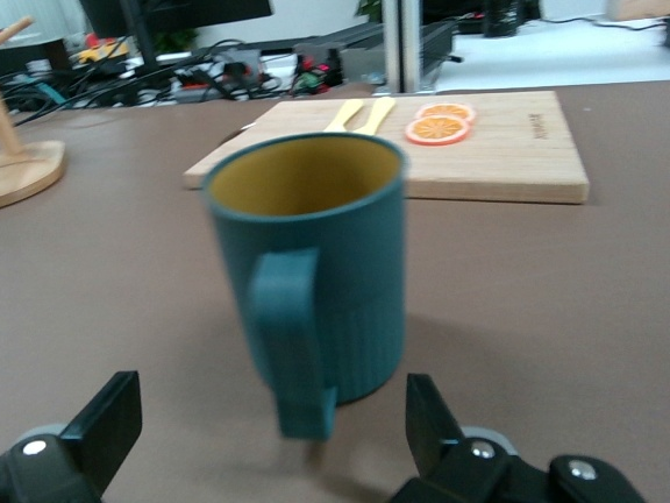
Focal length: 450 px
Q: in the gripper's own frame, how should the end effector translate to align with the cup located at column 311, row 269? right: 0.5 inches / up: 2.0 inches
